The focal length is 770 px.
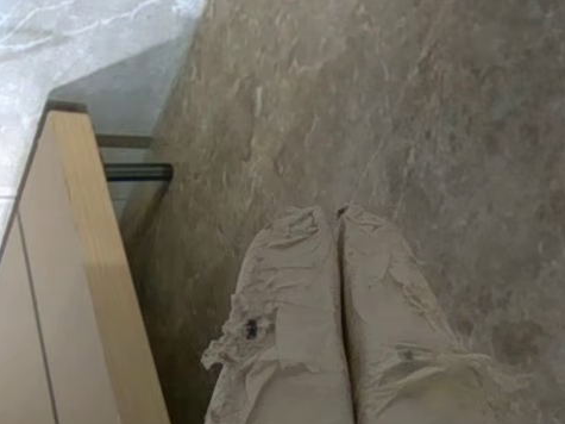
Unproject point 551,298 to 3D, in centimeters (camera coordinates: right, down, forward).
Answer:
(14.1, 4.6, 40.9)

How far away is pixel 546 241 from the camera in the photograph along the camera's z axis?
41.2 centimetres

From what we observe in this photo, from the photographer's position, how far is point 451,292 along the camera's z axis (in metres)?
0.48

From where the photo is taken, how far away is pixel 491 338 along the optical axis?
0.45 metres

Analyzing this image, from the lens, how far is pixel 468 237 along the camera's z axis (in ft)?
1.53

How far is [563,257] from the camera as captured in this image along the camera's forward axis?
0.40 m

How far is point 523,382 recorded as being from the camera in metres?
0.42

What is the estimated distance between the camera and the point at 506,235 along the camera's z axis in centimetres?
43.8

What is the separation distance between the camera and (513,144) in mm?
435

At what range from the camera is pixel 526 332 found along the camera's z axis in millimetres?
423
